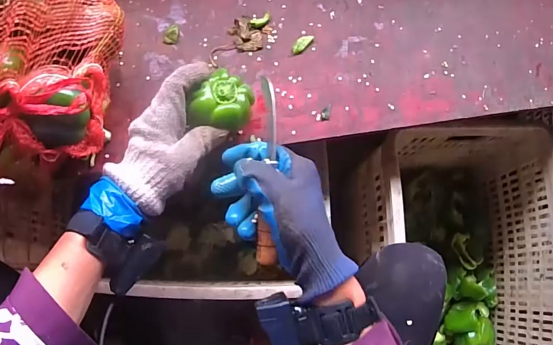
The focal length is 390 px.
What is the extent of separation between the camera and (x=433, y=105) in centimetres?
47.0

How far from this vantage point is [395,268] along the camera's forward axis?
1.126ft

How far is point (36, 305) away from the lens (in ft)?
0.862

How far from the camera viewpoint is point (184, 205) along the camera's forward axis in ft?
2.095

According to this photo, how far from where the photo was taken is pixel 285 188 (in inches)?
12.44

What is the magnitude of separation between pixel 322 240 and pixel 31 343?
25.7cm

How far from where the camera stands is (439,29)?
503 millimetres

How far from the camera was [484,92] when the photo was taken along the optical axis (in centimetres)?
48.0

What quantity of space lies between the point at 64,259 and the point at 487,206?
80.1 cm

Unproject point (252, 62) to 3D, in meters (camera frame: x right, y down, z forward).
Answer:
(-0.028, -0.138, 0.474)

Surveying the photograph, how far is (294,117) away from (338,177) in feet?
1.134

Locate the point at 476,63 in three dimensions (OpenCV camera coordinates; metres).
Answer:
(0.296, -0.153, 0.494)

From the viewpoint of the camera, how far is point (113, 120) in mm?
449

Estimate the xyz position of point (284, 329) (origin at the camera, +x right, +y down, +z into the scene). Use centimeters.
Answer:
(1.0, 13.6, 31.7)

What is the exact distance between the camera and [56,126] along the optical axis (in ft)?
1.144
